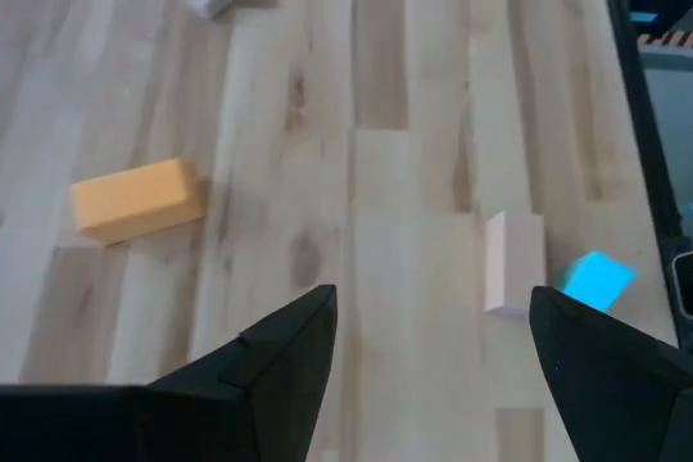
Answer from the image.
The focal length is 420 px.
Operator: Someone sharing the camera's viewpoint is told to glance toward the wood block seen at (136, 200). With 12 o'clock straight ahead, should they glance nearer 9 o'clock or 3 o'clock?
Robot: 9 o'clock.
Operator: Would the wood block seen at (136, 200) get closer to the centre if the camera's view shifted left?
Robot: Yes.
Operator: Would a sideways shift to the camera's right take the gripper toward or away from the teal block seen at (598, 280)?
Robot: Toward.
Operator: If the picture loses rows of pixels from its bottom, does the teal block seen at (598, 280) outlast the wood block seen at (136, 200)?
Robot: No.
